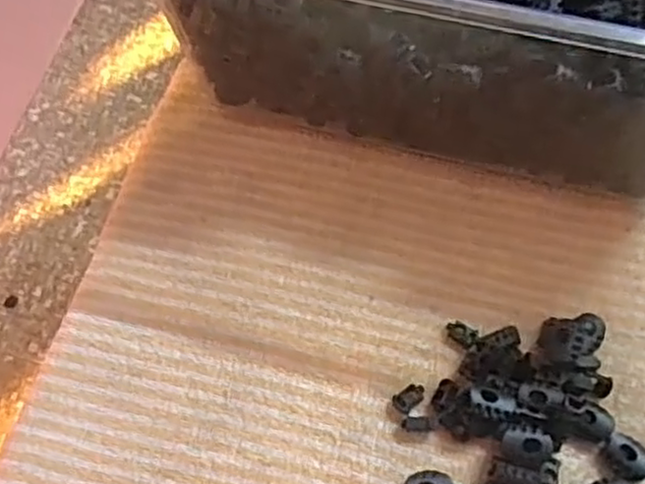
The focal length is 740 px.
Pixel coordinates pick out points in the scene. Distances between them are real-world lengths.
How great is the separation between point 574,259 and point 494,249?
0.135 ft

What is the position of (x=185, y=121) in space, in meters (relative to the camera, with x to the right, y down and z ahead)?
(-0.080, -0.070, 0.426)

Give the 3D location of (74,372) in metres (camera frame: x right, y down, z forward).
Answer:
(-0.125, 0.066, 0.365)

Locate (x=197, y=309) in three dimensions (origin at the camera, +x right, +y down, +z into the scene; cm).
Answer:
(-6.5, 3.5, 37.8)

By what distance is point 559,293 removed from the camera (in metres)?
0.382

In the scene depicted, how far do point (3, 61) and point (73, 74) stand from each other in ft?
0.753

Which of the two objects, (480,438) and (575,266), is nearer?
(480,438)

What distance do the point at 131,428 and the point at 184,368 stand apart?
0.125 ft

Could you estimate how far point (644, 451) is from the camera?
1.112ft

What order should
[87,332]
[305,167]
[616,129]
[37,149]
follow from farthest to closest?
[37,149], [305,167], [87,332], [616,129]

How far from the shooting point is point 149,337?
14.62 inches

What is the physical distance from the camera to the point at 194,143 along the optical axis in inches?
16.55

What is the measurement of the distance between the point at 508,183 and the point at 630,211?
6.4cm

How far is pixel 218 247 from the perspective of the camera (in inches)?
15.51

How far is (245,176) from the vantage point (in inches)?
16.29

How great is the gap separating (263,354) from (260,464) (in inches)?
2.10

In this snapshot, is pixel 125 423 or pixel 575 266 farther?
pixel 575 266

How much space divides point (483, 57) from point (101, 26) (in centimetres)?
90.2

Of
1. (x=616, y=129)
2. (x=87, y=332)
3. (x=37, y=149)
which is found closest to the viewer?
(x=616, y=129)

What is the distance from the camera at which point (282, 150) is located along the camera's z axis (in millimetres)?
419

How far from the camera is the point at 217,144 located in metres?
0.421

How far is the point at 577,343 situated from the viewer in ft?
1.152

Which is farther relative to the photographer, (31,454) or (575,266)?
(575,266)
